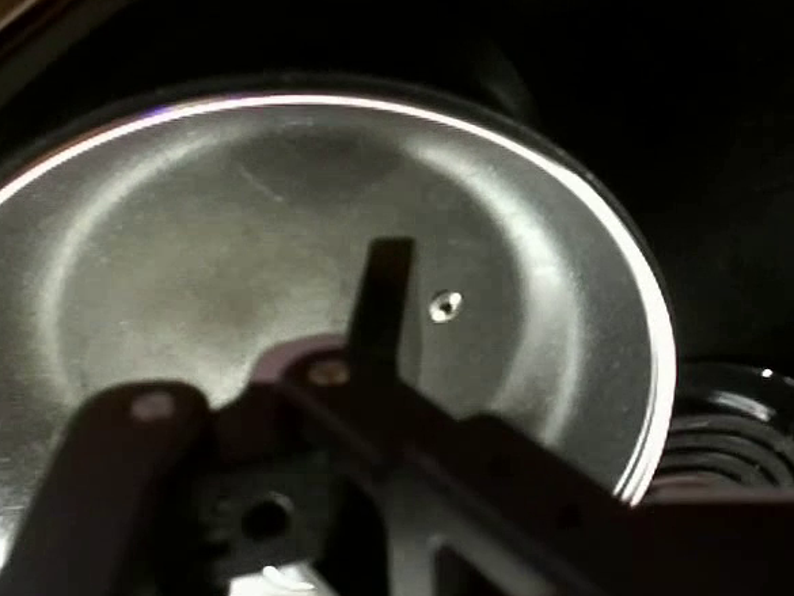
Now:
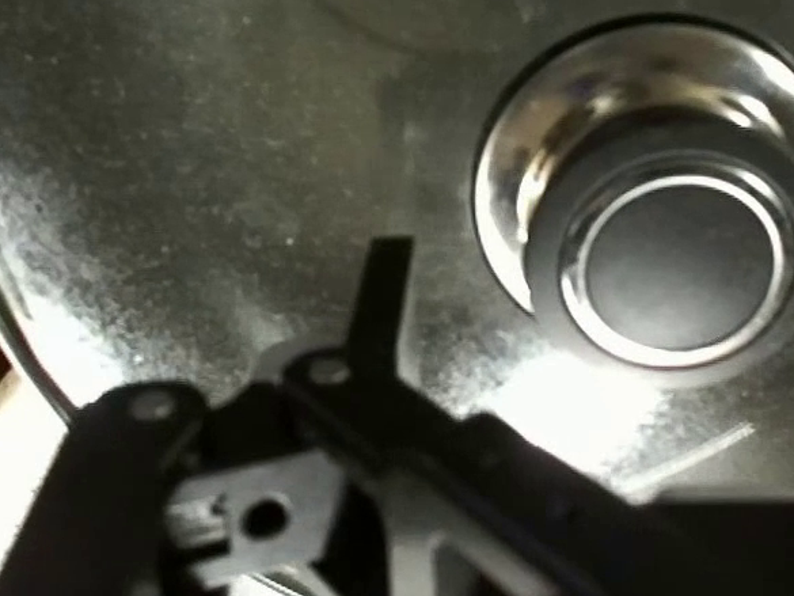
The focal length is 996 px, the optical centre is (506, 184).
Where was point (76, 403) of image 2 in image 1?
out of view
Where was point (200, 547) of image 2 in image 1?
on the gripper
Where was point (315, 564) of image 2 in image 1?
on the gripper
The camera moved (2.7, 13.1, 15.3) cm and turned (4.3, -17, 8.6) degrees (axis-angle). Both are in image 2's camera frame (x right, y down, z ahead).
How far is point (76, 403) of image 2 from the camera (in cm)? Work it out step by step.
In image 1: out of view, so can't triangulate
Estimated depth ~ 22.1 cm
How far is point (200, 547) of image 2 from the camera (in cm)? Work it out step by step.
In image 1: it moves with the camera, so can't triangulate
Estimated depth ~ 11.1 cm
